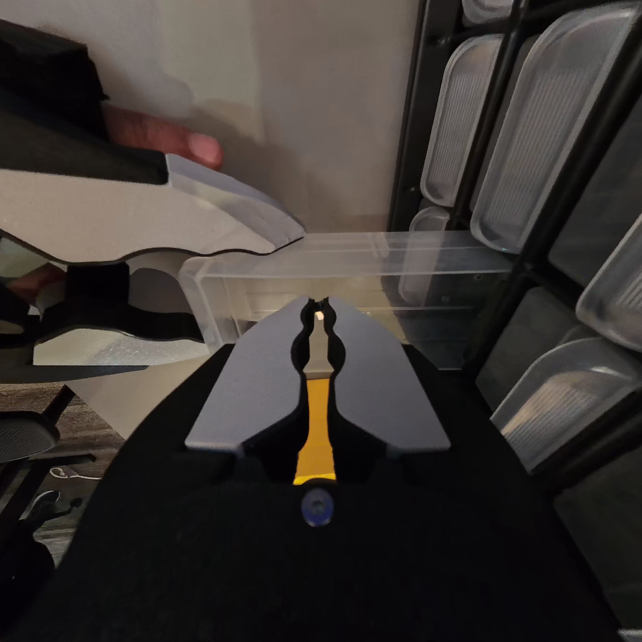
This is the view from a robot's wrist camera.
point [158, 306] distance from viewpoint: 14 cm
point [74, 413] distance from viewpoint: 143 cm
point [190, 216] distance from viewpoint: 8 cm
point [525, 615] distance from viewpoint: 4 cm
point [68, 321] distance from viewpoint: 10 cm
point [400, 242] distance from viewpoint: 12 cm
